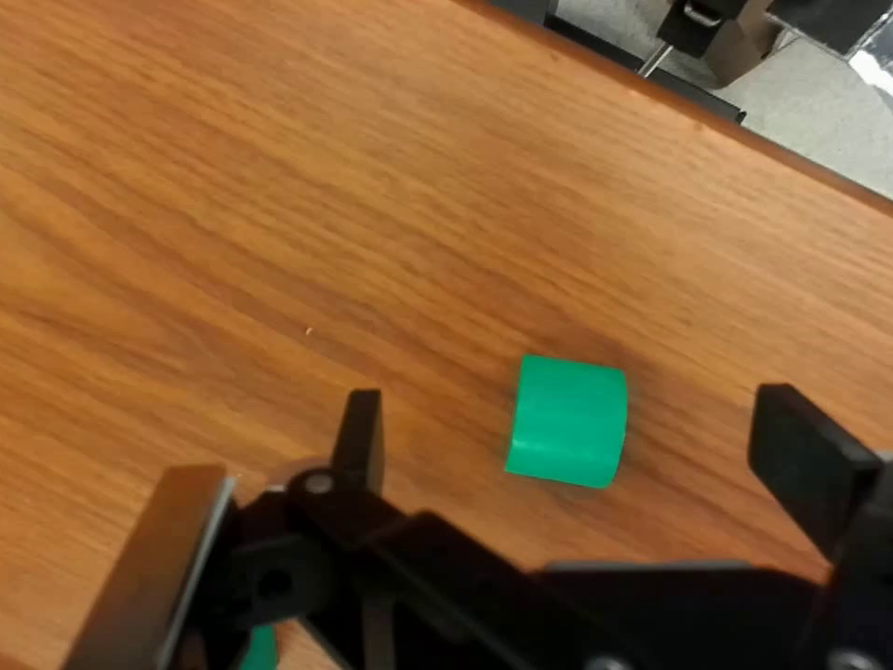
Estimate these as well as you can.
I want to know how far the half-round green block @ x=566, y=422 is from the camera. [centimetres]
approx. 18.5 centimetres

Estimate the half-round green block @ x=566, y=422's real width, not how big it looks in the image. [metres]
approx. 0.031 metres

